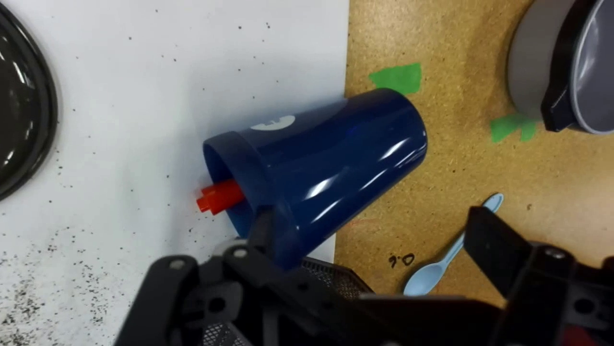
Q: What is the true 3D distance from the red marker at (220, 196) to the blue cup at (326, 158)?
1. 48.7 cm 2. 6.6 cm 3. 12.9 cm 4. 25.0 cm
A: 2
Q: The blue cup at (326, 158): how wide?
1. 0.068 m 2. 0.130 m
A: 1
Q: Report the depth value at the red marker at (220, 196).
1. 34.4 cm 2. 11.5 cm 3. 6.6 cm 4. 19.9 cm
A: 4
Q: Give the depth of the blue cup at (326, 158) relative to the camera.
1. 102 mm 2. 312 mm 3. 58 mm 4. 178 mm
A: 4
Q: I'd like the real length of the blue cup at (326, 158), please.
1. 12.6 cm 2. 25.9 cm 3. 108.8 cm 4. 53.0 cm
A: 1
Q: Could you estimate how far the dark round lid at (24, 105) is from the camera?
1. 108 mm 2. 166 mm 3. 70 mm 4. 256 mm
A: 2
